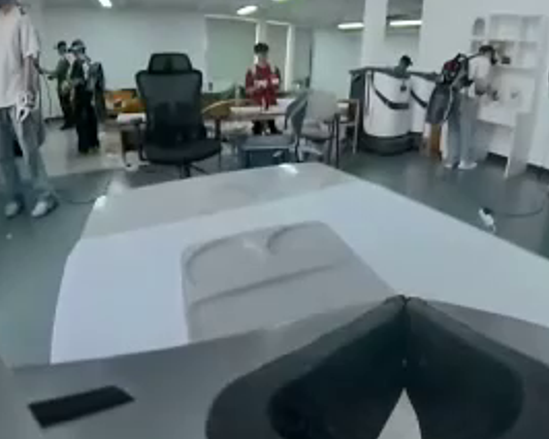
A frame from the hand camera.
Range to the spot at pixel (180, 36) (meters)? 7.817
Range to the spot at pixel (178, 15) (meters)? 7.529
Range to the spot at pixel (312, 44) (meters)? 8.539
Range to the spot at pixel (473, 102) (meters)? 2.616
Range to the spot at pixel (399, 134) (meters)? 3.445
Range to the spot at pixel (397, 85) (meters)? 3.195
